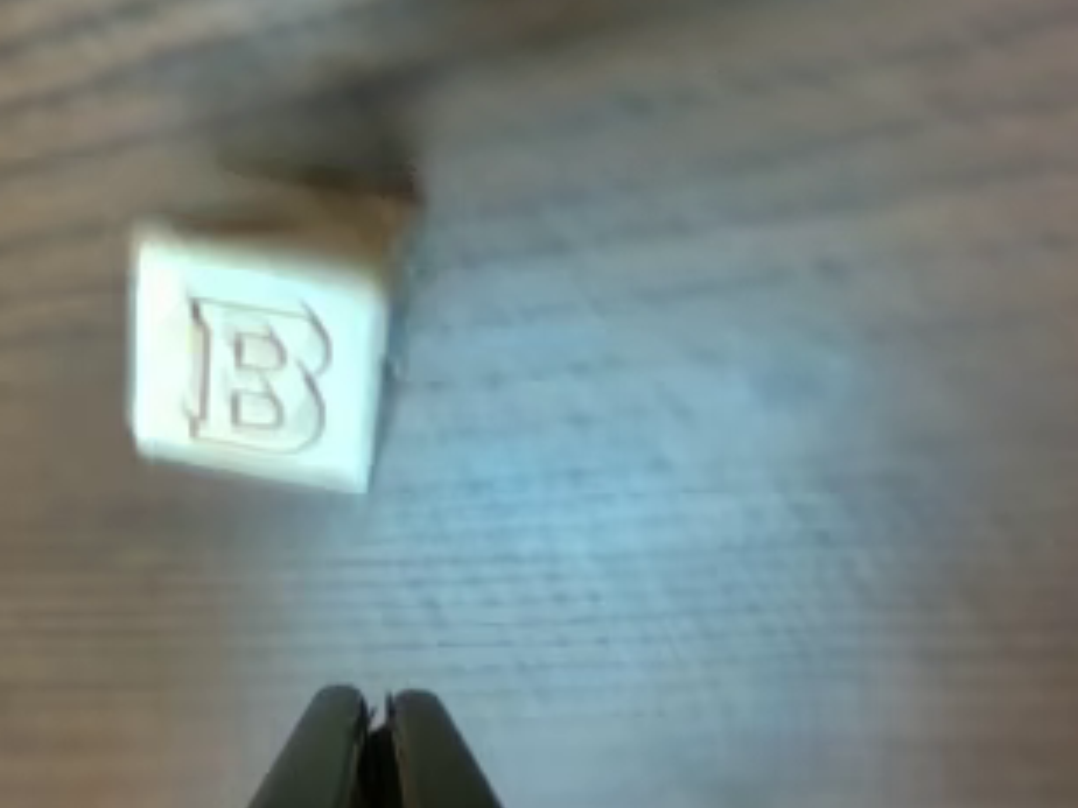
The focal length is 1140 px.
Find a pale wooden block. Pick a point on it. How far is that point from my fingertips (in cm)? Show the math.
Where the fingertips would meet: pixel (369, 751), depth ≈ 9.5 cm
Pale wooden block: pixel (260, 281), depth ≈ 12.9 cm
Forward = object depth - fingertip depth = 12.9 - 9.5 = 3.4 cm
Right of the fingertips ≈ -1.2 cm
Down from the fingertips ≈ -4.1 cm
Straight-line distance = sqrt(forward^2 + right^2 + down^2) = sqrt(3.4^2 + (-1.2)^2 + (-4.1)^2) = 5.5 cm
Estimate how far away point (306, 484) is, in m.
0.177
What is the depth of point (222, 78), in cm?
15.3
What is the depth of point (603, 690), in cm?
18.3
